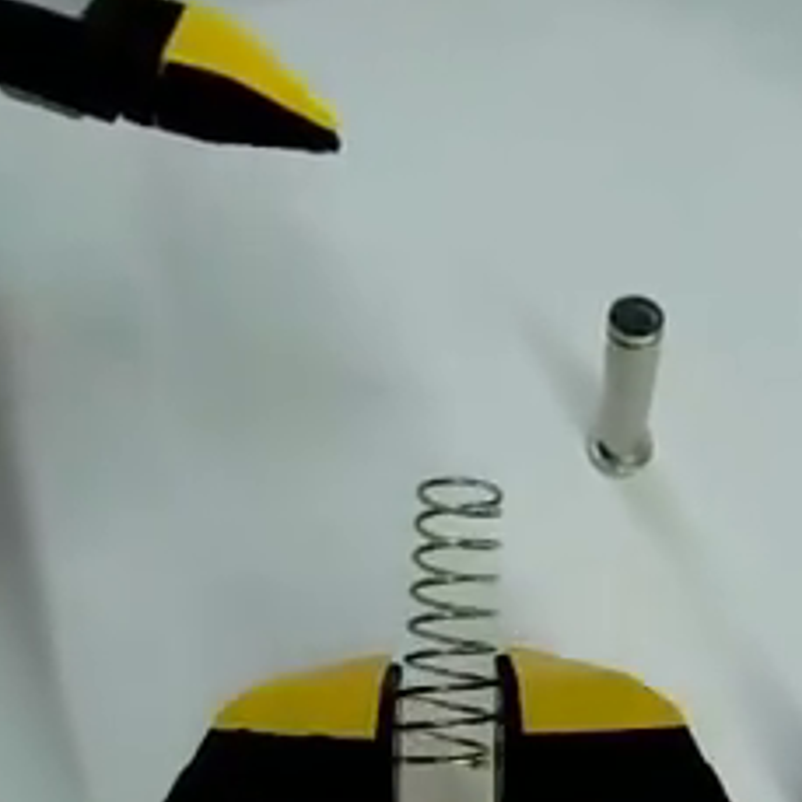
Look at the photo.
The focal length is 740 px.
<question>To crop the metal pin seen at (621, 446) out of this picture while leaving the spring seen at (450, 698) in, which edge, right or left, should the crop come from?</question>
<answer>right</answer>
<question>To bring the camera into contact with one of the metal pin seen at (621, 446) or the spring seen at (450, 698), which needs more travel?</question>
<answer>the metal pin</answer>
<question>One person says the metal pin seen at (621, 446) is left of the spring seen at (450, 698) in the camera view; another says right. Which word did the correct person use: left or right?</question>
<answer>right</answer>
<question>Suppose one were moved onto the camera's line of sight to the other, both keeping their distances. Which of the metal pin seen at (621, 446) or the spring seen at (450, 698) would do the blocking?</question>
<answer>the spring</answer>
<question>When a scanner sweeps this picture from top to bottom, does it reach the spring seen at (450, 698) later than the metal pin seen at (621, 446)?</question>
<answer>yes</answer>
